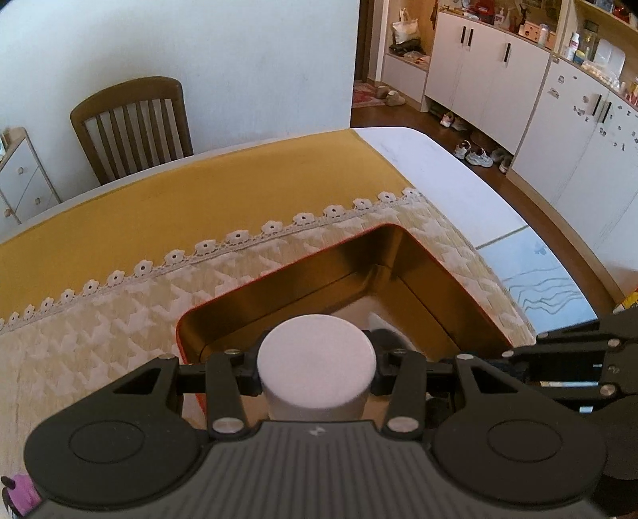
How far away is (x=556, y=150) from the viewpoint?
4.096 ft

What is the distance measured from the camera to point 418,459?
4.7 centimetres

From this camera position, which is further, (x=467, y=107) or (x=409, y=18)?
(x=409, y=18)

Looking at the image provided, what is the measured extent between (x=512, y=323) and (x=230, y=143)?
3.641 ft

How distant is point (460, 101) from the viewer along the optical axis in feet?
5.932

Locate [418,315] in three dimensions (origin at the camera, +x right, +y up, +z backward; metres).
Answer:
(0.087, -0.042, -0.241)

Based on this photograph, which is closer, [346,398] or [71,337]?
[346,398]

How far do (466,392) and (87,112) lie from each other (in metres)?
1.118

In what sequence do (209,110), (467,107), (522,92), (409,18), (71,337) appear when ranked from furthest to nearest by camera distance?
(409,18), (467,107), (522,92), (209,110), (71,337)

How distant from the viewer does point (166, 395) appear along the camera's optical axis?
6.9cm

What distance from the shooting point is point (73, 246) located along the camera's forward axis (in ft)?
0.928

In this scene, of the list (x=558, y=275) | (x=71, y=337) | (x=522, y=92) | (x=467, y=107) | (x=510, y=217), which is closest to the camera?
(x=71, y=337)

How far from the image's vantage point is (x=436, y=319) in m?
0.233

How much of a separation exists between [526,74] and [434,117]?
1.047m

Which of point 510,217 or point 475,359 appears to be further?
point 510,217

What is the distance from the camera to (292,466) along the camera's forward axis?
0.046 meters

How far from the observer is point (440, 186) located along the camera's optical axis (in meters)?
0.365

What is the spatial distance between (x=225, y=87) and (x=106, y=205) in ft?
2.544

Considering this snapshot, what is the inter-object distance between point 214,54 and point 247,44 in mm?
116

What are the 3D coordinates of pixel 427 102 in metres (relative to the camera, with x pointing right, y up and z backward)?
(0.962, 1.419, -2.180)

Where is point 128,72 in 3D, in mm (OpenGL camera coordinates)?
(-608, 624, -668)

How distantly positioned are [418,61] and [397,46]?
317mm

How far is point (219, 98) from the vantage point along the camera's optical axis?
90.4cm
